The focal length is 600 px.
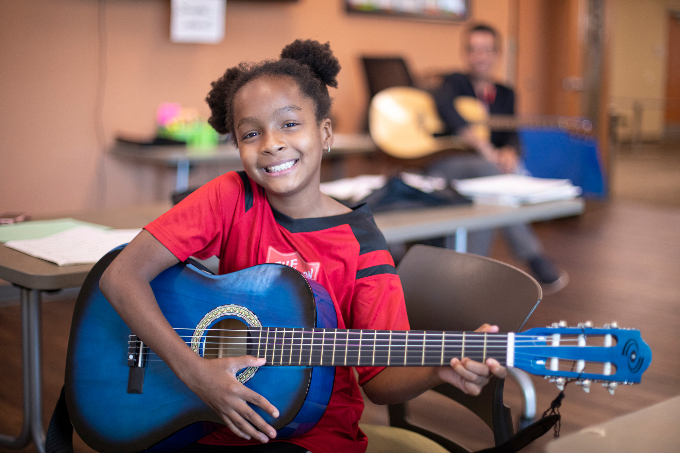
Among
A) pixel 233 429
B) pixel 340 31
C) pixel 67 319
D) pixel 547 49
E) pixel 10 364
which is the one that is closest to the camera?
pixel 233 429

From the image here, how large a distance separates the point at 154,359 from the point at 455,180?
1.69 m

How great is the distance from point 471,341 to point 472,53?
3016 millimetres

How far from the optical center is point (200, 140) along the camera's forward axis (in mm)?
3494

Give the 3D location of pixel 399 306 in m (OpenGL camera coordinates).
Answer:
(0.11, -0.15, -1.12)

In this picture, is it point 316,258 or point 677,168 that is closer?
point 316,258

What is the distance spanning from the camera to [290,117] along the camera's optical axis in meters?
1.18

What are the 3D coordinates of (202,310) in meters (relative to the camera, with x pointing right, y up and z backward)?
(-0.26, -0.16, -1.15)

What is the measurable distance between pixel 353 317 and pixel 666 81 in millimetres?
11391

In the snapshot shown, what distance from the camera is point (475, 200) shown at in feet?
7.52

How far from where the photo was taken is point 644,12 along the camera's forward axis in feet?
32.9

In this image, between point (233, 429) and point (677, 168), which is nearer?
point (233, 429)

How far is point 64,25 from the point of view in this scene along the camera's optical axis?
3.28m

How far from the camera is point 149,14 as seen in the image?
3.56 meters

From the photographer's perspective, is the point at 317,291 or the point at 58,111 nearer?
the point at 317,291

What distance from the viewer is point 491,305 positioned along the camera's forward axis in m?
1.18

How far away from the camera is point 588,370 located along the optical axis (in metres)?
0.90

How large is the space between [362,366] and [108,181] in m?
2.96

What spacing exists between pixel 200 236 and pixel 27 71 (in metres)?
2.61

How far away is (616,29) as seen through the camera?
9.73m

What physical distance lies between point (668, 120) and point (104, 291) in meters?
11.2

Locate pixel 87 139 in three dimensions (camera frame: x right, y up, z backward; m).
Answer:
(-1.46, 0.50, -3.46)

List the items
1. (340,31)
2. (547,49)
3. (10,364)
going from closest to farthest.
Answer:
(10,364) < (340,31) < (547,49)
